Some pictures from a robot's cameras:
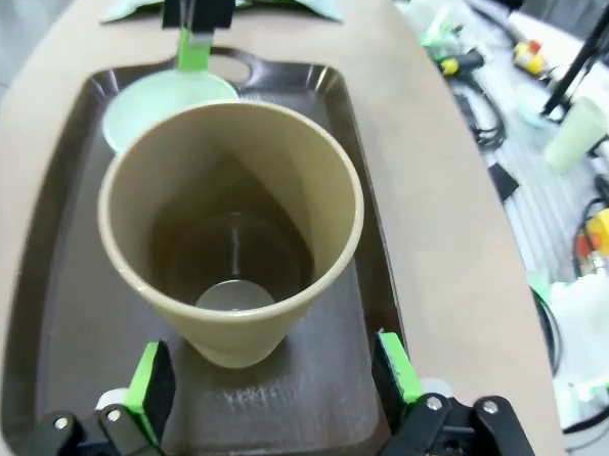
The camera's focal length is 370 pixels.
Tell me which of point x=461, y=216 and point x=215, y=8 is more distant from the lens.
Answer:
point x=461, y=216
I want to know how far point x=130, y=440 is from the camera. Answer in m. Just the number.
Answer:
0.08
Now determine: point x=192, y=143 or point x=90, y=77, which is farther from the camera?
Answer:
point x=90, y=77
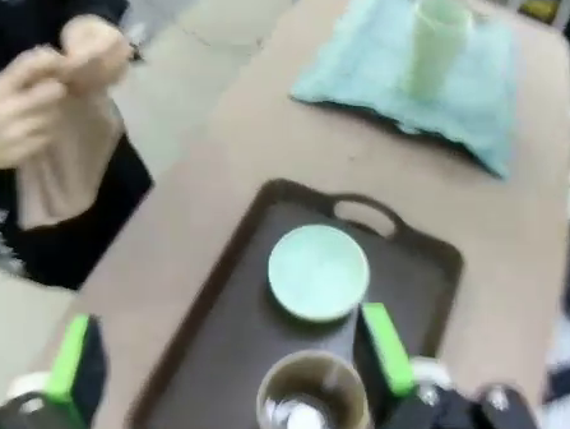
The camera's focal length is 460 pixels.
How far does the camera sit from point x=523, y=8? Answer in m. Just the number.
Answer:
2.17
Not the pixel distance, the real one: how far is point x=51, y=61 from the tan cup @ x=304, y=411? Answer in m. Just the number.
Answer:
0.44
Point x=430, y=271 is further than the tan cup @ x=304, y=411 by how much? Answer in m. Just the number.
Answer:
0.10
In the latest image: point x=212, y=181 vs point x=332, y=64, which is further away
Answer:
point x=332, y=64
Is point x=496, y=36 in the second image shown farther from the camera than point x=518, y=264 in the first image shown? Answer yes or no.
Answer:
yes
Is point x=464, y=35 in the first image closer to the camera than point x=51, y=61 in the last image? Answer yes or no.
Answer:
no
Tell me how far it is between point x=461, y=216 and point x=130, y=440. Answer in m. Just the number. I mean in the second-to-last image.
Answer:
0.34
